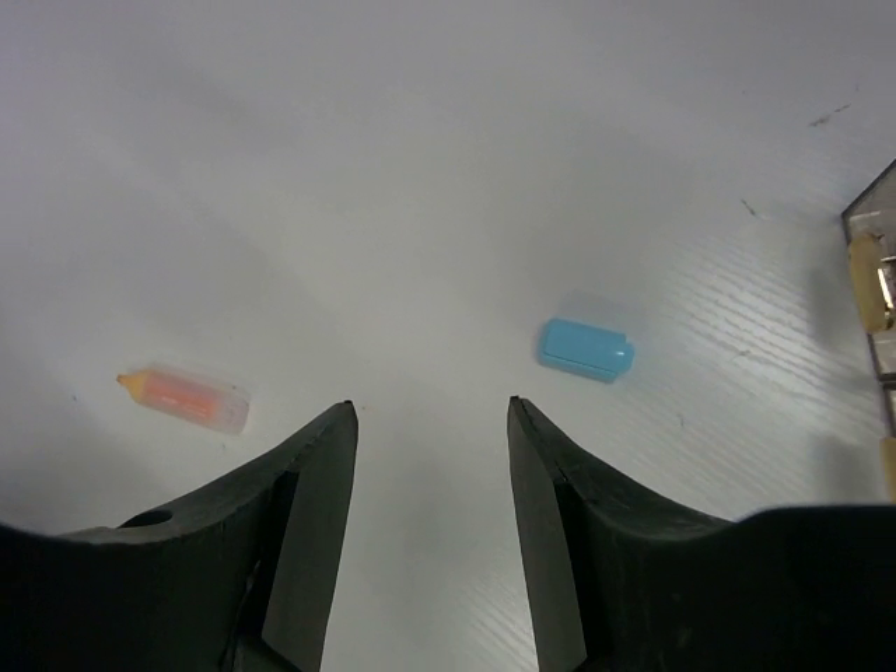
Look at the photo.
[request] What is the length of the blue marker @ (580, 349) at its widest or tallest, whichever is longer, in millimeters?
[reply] Approximately 44 mm.
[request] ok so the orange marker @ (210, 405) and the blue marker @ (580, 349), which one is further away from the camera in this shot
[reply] It would be the orange marker.
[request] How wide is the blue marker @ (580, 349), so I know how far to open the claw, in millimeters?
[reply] Close to 23 mm.
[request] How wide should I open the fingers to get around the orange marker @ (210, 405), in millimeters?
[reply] I'd say 26 mm.
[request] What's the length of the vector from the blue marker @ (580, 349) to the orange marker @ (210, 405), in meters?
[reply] Best guess: 0.224 m.
